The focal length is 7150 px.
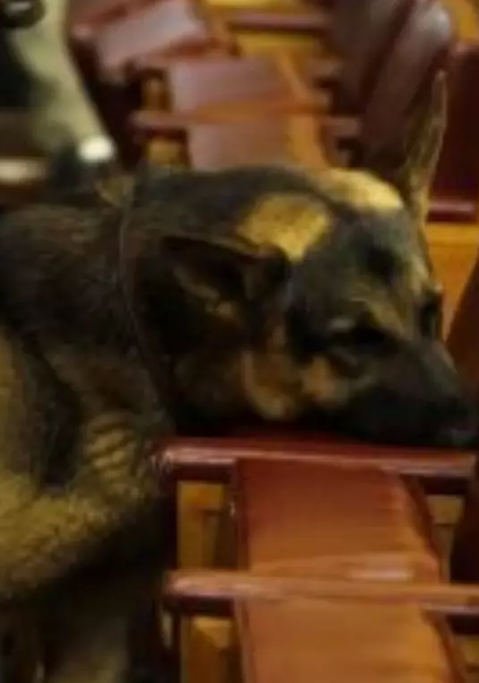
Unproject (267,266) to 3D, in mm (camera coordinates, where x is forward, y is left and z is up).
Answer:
(6207, -25, 65)

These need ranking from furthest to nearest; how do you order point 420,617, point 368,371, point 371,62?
point 371,62, point 368,371, point 420,617

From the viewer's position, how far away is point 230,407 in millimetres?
6298

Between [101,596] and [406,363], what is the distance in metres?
0.55

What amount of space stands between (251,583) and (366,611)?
0.33 feet

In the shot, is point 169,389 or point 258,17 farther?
point 258,17

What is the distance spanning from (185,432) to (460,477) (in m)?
0.41

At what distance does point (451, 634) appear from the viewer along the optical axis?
16.9ft

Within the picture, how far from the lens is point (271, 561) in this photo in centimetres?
530

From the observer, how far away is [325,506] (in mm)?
5619

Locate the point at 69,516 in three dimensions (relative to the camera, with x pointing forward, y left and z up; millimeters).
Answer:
(6390, 152, -156)

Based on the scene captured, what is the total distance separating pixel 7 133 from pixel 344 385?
8497 mm

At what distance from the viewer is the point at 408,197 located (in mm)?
6767

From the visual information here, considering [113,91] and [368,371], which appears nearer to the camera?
[368,371]

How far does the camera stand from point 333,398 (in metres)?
6.25

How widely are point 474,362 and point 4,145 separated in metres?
8.22

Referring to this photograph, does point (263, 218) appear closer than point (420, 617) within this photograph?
No

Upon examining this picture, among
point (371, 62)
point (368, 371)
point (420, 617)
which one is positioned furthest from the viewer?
point (371, 62)

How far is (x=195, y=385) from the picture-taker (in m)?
6.33

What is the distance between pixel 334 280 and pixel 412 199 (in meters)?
0.49

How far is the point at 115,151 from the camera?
37.2 ft

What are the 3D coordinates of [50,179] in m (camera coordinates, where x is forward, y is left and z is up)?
(13.05, 0.34, 0.29)

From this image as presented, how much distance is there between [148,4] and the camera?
10872 millimetres
